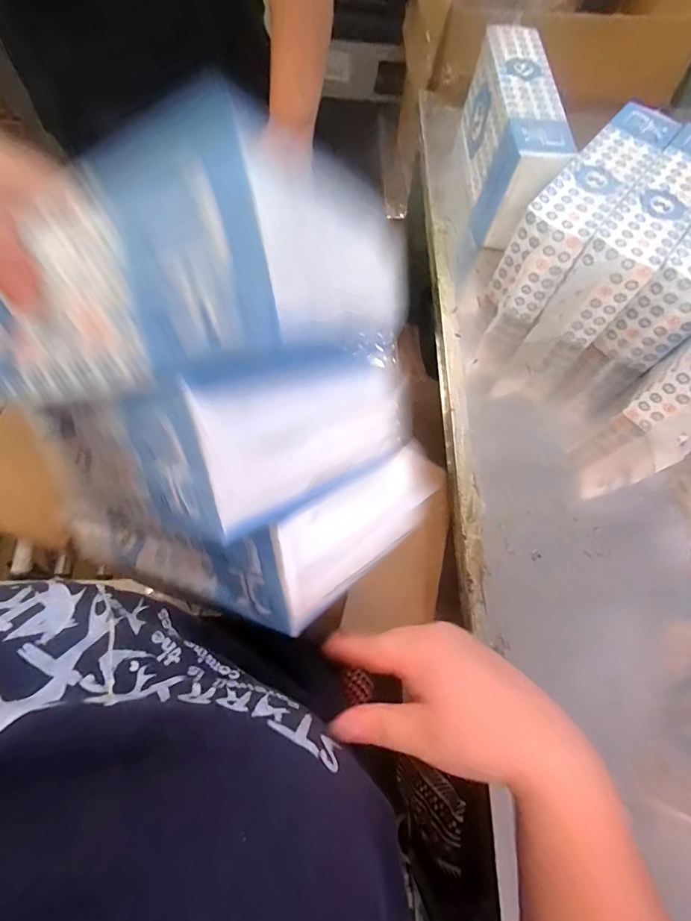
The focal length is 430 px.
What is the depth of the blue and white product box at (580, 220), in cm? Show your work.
Endpoints: (676, 122), (494, 315)
True span: about 40.4 cm
Span in pixels = sqrt((676 - 494)^2 + (315 - 122)^2) = 265 px
Distance from the camera = focal length * true span / span in pixels = 430 * 40.4 / 265 = 65.6 cm
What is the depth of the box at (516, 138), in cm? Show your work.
Endpoints: (488, 28), (508, 243)
True span: about 35.8 cm
Span in pixels = sqrt((508 - 488)^2 + (243 - 28)^2) = 216 px
Distance from the camera = focal length * true span / span in pixels = 430 * 35.8 / 216 = 71.3 cm
